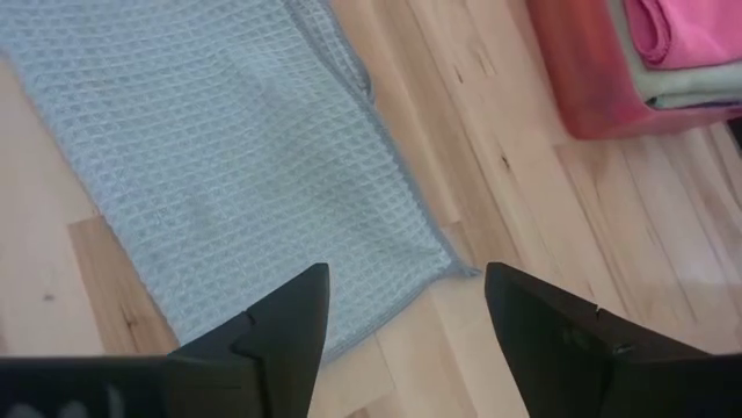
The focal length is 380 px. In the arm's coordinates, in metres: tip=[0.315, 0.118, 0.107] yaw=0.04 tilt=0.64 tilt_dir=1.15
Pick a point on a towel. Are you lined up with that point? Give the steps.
Towel: pixel (670, 88)
Spot straight below the gripper: (322, 282)
Offset right in the image ≈ 0.240 m
Offset up in the image ≈ 0.139 m
Image right, in the arm's axes = (cos(yaw), sin(yaw)) = (cos(0.04), sin(0.04)) = (0.999, 0.040)
Image up, in the arm's axes = (-sin(yaw), cos(yaw)) = (-0.040, 0.999)
Move = offset right × image right + offset up × image up = 0.240 × (0.999, 0.040) + 0.139 × (-0.040, 0.999) = (0.234, 0.148) m
Goal = tip + move = (0.315, 0.118) + (0.234, 0.148) = (0.549, 0.266) m
Distance to move = √(0.234² + 0.148²) = 0.277 m
Lined up (within 0.02 m)? 0.277 ≥ 0.02, so no
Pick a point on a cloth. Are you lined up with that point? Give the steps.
Cloth: pixel (210, 116)
Spot straight below the gripper: (322, 282)
Offset right in the image ≈ -0.071 m
Offset up in the image ≈ 0.098 m
Image right, in the arm's axes = (cos(yaw), sin(yaw)) = (cos(0.04), sin(0.04)) = (0.999, 0.040)
Image up, in the arm's axes = (-sin(yaw), cos(yaw)) = (-0.040, 0.999)
Move = offset right × image right + offset up × image up = -0.071 × (0.999, 0.040) + 0.098 × (-0.040, 0.999) = (-0.075, 0.095) m
Goal = tip + move = (0.315, 0.118) + (-0.075, 0.095) = (0.240, 0.213) m
Distance to move = √((-0.075)² + 0.095²) = 0.121 m
Lined up (within 0.02 m)? 0.121 ≥ 0.02, so no
